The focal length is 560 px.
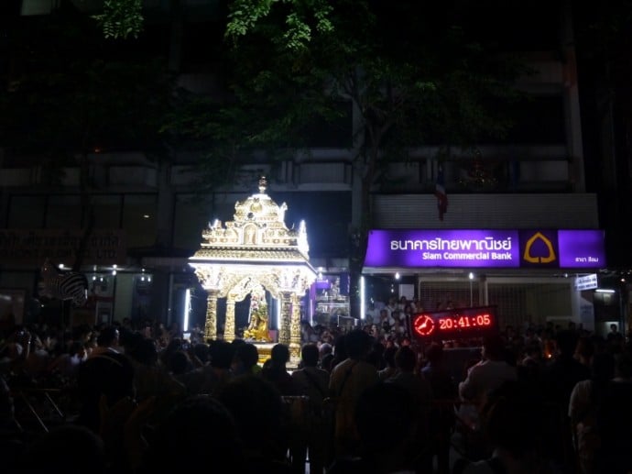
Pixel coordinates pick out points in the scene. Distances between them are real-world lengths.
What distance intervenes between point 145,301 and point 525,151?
16194 millimetres

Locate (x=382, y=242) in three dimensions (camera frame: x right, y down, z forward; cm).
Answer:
(226, 19, 1914)

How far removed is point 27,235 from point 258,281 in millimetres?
13084

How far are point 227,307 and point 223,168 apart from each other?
8.56m

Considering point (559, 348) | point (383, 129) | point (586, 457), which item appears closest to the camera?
point (586, 457)

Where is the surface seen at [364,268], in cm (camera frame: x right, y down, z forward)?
(164, 106, 1916)

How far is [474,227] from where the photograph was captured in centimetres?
2061

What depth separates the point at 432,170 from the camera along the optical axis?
21406mm

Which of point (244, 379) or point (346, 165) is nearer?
point (244, 379)

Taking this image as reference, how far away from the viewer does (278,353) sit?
6.59 m

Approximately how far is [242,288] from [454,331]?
5393mm

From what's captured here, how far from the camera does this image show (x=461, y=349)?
10141 mm

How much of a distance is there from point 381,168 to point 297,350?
9.16m

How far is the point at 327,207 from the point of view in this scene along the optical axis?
22.5 m

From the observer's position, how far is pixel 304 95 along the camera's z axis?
670 inches

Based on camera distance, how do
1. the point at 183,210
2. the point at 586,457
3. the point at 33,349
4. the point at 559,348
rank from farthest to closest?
the point at 183,210
the point at 33,349
the point at 559,348
the point at 586,457

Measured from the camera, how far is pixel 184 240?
2319 centimetres

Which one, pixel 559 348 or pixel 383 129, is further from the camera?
pixel 383 129

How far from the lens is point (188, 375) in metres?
6.90

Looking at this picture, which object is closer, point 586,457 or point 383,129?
point 586,457

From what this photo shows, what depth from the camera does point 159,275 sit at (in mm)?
22703

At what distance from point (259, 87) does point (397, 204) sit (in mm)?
7252

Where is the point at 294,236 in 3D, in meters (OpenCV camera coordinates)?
(-0.47, -0.02, 12.30)
